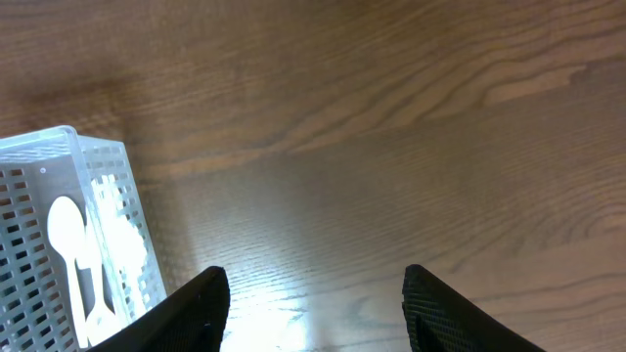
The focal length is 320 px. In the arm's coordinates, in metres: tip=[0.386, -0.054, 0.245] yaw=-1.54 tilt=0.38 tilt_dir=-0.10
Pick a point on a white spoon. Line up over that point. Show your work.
White spoon: pixel (66, 229)
Going straight down, the gripper lands at: (299, 194)
Error right in the picture: about -0.251 m
Error up in the picture: about -0.038 m
Picture right, in the arm's axes = (cos(yaw), sin(yaw)) = (cos(-1.54), sin(-1.54)) = (0.031, -1.000)
Picture up, in the arm's axes = (-sin(yaw), cos(yaw)) = (1.000, 0.031)
Move = error right * picture right + error up * picture up = -0.251 * (0.031, -1.000) + (-0.038) * (1.000, 0.031) = (-0.046, 0.250) m
New position = tip + move = (0.386, -0.054) + (-0.046, 0.250) = (0.340, 0.196) m
Distance to move = sqrt((-0.046)^2 + 0.250^2) = 0.254 m
Already lined up (within 0.02 m)? 0.254 >= 0.02, so no
